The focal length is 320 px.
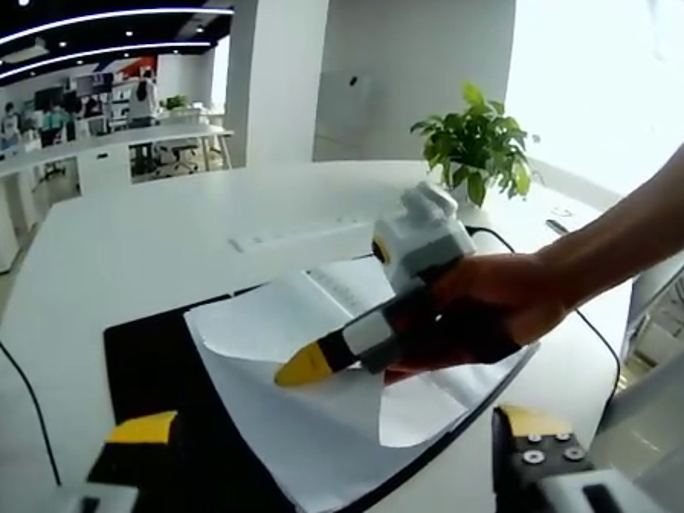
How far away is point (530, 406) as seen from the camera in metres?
0.284

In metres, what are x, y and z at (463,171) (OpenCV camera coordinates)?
(0.349, -0.246, 0.861)

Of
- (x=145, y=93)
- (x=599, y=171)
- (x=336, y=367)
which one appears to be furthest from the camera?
(x=145, y=93)

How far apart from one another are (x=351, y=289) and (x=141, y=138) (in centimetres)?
232.0

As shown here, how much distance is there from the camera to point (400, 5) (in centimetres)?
252.9

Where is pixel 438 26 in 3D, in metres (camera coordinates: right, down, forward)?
(0.901, -2.135, 2.328)

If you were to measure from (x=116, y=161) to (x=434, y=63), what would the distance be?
8.968 ft

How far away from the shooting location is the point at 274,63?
2445 millimetres

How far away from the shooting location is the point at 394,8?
2591 mm

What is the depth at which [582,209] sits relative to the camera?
133.6 cm

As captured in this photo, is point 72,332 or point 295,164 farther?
point 295,164

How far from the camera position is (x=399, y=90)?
9.286 feet

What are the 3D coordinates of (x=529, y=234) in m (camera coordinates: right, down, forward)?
(0.525, -0.066, 0.797)

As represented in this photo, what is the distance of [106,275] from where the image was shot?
0.418m

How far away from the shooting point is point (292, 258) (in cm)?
52.8

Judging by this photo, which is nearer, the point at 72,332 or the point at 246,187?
the point at 72,332

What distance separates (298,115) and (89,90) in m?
3.393

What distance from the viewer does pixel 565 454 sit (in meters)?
0.060

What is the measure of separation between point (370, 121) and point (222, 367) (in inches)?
130.47

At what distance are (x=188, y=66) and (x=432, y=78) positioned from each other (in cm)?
588.2

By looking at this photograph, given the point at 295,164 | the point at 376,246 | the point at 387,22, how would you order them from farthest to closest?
the point at 387,22 → the point at 295,164 → the point at 376,246

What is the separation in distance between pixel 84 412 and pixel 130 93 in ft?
15.370
